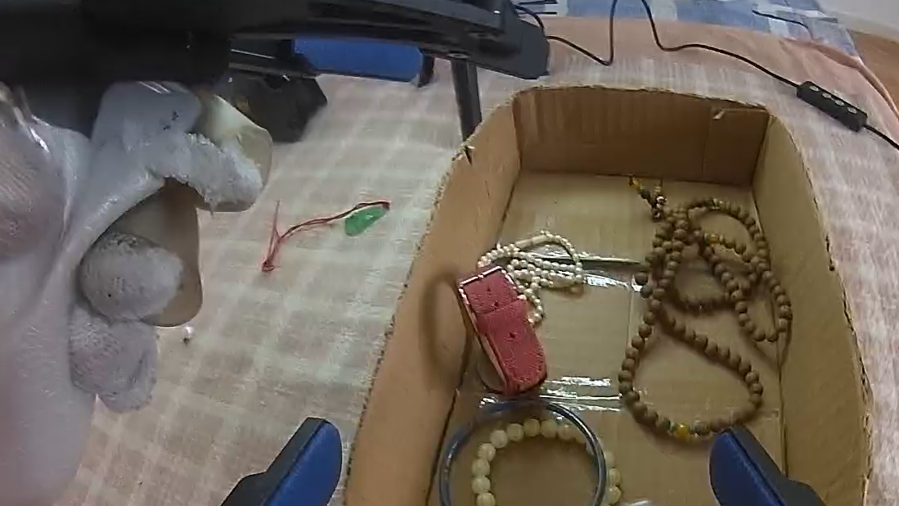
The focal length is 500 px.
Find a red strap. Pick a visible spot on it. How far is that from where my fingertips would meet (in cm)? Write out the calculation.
Where the fingertips would meet: at (525, 421), depth ≈ 12.9 cm
Red strap: at (501, 322), depth ≈ 19.3 cm
Forward = object depth − fingertip depth = 19.3 − 12.9 = 6.4 cm
Right of the fingertips ≈ -0.9 cm
Down from the fingertips ≈ -2.1 cm
Straight-line distance = √(forward² + right² + down²) = √(6.4² + (-0.9)² + (-2.1)²) = 6.8 cm
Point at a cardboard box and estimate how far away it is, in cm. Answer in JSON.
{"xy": [550, 159], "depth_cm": 32.2}
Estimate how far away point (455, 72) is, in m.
0.350
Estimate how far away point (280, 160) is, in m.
0.392
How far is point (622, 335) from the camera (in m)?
0.245
